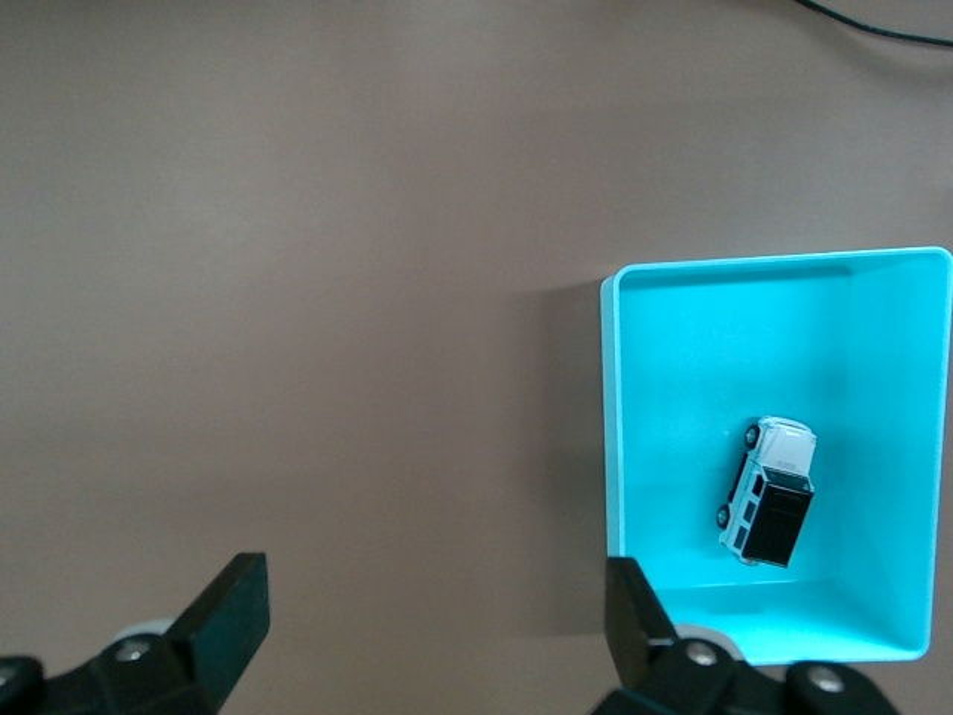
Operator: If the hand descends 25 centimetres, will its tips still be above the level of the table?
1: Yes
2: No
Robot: 1
